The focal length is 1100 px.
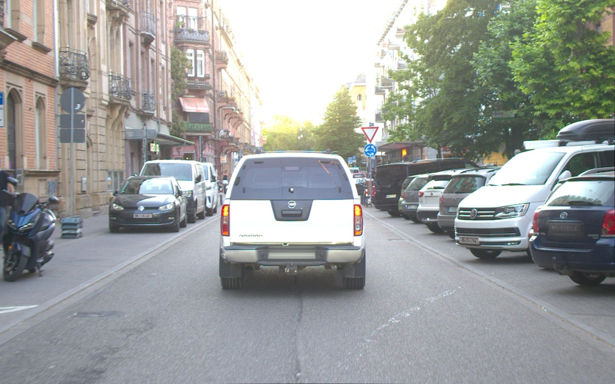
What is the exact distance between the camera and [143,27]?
47.8m

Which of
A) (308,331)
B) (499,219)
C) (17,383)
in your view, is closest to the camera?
(17,383)

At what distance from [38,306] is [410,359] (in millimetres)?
5146

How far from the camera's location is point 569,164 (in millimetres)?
18189

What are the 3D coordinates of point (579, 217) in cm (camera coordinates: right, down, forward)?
(325, 35, 1305)

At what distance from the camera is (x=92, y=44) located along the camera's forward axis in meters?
35.6

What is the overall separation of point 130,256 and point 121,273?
3.08m

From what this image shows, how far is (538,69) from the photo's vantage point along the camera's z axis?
119ft

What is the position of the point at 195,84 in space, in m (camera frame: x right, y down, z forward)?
(-7.79, -7.34, 77.84)

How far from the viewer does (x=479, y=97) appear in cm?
4661

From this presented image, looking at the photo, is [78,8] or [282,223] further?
[78,8]

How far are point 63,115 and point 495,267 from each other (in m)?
17.5

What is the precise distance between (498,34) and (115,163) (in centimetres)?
1808

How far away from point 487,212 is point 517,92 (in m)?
25.7

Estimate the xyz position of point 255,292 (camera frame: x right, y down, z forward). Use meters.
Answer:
(-0.64, 1.31, 13.92)

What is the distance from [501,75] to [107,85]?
49.5ft

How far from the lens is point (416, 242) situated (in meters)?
24.8

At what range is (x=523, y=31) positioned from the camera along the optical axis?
42.2 m

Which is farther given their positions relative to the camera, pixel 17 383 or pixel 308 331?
pixel 308 331

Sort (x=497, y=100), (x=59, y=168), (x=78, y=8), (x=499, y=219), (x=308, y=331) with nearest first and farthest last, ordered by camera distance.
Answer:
(x=308, y=331) → (x=499, y=219) → (x=59, y=168) → (x=78, y=8) → (x=497, y=100)

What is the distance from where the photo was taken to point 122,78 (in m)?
41.7

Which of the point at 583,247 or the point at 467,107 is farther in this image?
the point at 467,107

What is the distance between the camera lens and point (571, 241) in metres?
13.2
